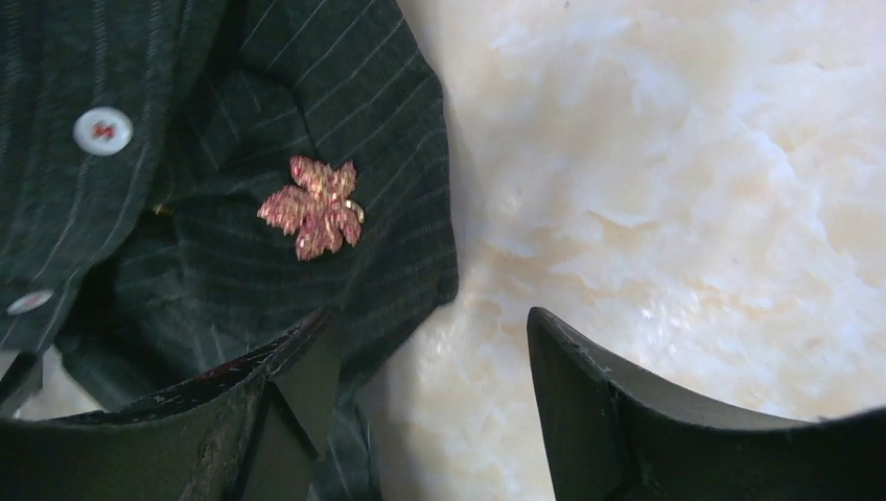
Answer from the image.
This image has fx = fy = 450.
[request] Two claims: the white button seen at [102, 127] is to the left of the brooch, or the white button seen at [102, 127] is to the right of the brooch, from the camera's view. Which direction appears in the true claim: right or left?
[reply] Left.
[request] To make 'the white button seen at [102, 127] is ___ the camera than the brooch' true, which would you put in the blank, farther from or closer to?
[reply] Closer to.
[request] If the arm was aimed at the white button seen at [102, 127] but stopped at the brooch, on which side of its target did it miss, right or left?
[reply] Right.
[request] As a diptych made by cutting this image in two, which panel shows the part of the garment seen at [253, 82], left or right?
[reply] Left.
[request] If a photographer sorted just the brooch and the white button seen at [102, 127] into near and far layers, would the brooch go in the background or the foreground?
[reply] The background.
[request] If the picture were mirrored top-to-bottom, would the brooch then sit nearer the top edge than the white button seen at [102, 127]?
[reply] Yes.
